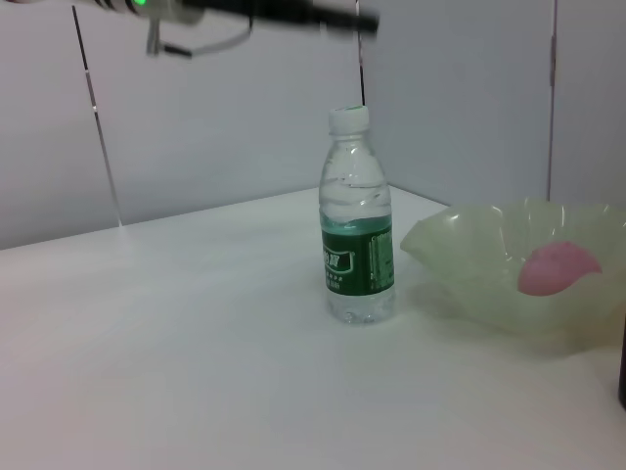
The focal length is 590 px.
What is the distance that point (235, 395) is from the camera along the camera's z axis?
0.427m

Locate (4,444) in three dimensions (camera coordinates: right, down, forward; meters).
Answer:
(-0.210, 0.138, 0.398)

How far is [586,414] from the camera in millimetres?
370

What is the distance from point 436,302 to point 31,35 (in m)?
0.597

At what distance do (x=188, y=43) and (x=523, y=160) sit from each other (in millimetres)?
478

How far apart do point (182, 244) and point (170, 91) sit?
0.748 ft

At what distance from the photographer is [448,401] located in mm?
396

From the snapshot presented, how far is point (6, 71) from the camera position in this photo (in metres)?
0.749

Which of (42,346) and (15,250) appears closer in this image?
(42,346)

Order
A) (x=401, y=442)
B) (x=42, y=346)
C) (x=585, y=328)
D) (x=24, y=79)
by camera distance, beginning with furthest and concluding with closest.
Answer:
1. (x=24, y=79)
2. (x=42, y=346)
3. (x=585, y=328)
4. (x=401, y=442)

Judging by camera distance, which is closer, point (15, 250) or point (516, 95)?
point (516, 95)

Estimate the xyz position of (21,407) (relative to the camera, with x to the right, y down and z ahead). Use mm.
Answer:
(-219, 125, 438)

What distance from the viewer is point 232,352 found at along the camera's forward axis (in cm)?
48.5

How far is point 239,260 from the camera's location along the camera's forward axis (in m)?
0.688

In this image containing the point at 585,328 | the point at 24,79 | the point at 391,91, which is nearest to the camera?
the point at 585,328

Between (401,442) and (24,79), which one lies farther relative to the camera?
(24,79)

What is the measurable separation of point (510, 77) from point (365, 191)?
0.944 feet

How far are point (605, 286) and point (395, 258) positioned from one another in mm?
269

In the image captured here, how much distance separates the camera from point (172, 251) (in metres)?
0.743

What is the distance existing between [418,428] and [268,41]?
658 millimetres

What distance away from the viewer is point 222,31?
841 millimetres

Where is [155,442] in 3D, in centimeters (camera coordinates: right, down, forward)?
(-10.6, 13.3, 38.5)

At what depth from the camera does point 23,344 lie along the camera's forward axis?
53.6 cm
